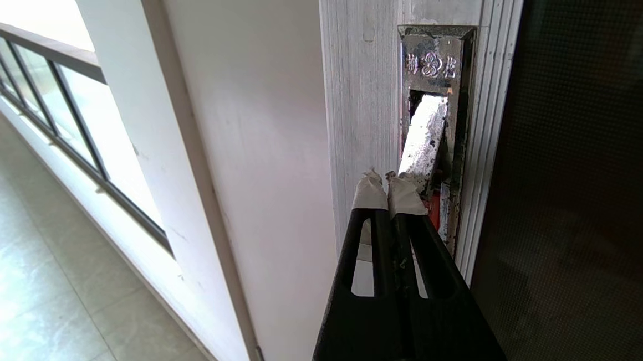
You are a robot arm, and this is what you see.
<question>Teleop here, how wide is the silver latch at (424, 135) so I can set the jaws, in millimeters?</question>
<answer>about 12 mm</answer>
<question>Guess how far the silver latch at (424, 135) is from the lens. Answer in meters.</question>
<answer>about 0.135 m</answer>
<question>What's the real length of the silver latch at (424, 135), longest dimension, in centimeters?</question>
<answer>about 3.1 cm</answer>
